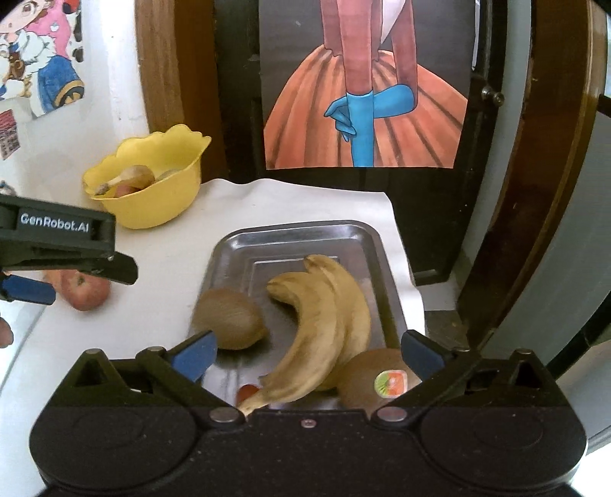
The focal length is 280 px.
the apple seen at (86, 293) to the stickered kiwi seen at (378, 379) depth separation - 0.078 m
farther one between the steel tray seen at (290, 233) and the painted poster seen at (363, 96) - the painted poster
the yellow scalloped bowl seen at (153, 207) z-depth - 0.364 m
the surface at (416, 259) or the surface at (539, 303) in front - the surface at (539, 303)
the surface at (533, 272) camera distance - 0.607 m
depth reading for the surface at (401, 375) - 0.175 m
